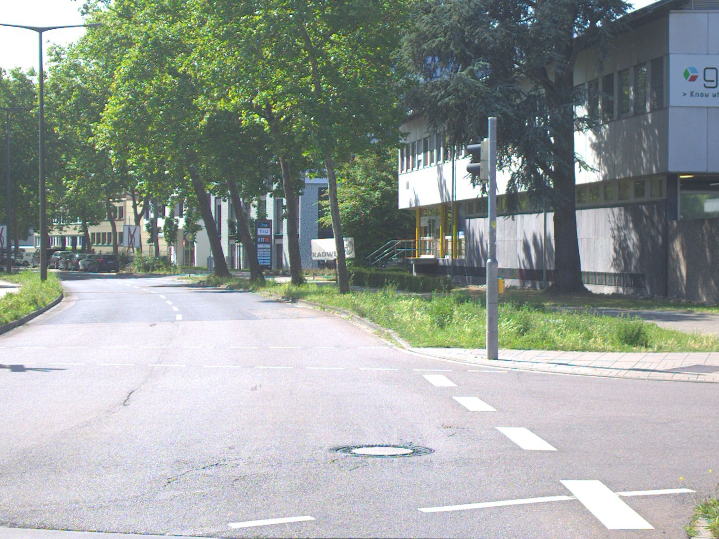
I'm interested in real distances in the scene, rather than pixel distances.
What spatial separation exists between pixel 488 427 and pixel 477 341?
10.9 meters

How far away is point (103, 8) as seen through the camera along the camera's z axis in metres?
65.6

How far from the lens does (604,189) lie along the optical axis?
53932 mm

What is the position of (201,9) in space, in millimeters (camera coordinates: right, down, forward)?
(-5292, -8644, 51434)

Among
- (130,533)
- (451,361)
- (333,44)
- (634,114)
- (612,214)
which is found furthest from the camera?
(612,214)

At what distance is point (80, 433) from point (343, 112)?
29.6 meters

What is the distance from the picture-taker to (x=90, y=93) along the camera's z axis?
7545cm

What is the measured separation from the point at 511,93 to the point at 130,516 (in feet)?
119

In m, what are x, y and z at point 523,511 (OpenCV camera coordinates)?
(0.95, 1.40, 8.96)

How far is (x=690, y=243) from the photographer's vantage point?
45.8 m

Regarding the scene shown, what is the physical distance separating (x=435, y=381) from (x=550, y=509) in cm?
875

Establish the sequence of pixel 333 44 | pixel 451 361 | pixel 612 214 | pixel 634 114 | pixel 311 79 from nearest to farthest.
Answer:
pixel 451 361
pixel 311 79
pixel 333 44
pixel 634 114
pixel 612 214

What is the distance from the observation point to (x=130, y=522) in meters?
8.66

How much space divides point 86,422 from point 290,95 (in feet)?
123

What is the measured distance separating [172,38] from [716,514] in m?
44.1

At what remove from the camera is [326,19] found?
44.2 meters

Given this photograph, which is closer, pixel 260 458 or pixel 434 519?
pixel 434 519

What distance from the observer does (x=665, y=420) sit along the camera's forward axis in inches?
545

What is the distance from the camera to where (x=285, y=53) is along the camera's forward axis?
42.8m

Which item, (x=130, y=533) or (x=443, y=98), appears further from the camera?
(x=443, y=98)

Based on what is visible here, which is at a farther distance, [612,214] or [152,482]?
[612,214]

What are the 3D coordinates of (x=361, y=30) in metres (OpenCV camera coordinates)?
(0.05, -6.42, 41.63)

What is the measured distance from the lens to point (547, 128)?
4337 centimetres
